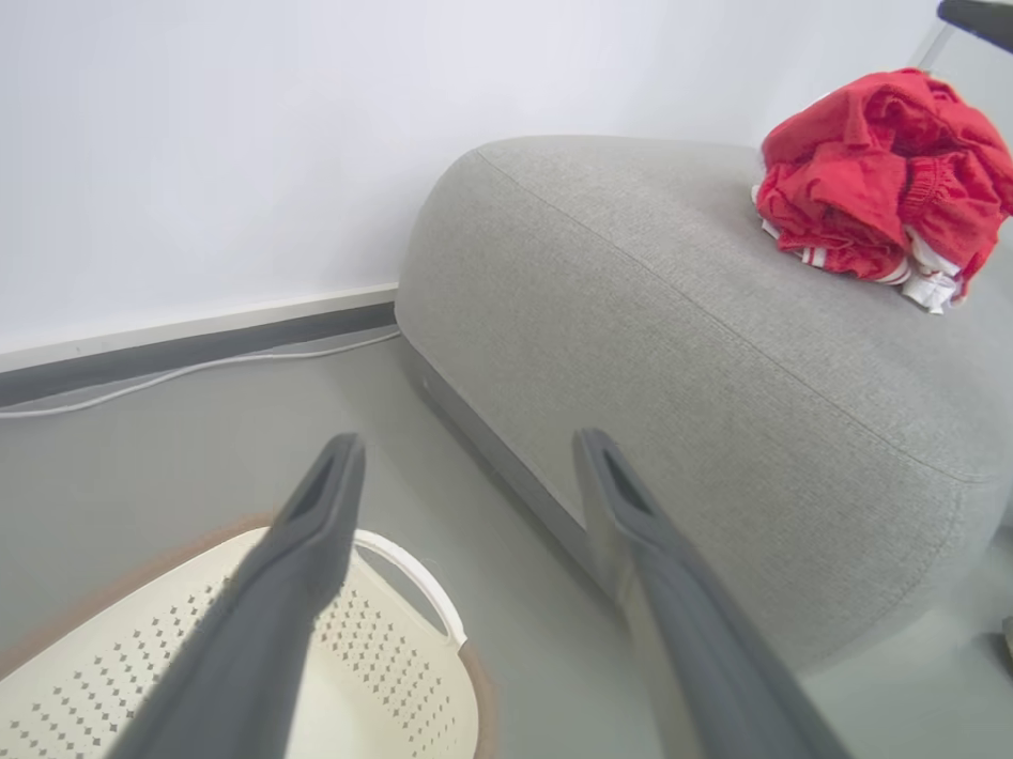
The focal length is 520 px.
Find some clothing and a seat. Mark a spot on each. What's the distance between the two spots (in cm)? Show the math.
Clothing: at (875, 181), depth: about 38.0 cm
Seat: at (650, 299), depth: about 40.5 cm
Gap across the image: about 18.7 cm
Depth gap = 40.5 - 38.0 = 2.5 cm
Distance = sqrt(gap across the image^2 + depth gap^2) = sqrt(18.7^2 + 2.5^2) = 18.9 cm
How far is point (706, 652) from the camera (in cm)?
6.0
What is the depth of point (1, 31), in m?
0.362
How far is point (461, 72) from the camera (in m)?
0.624
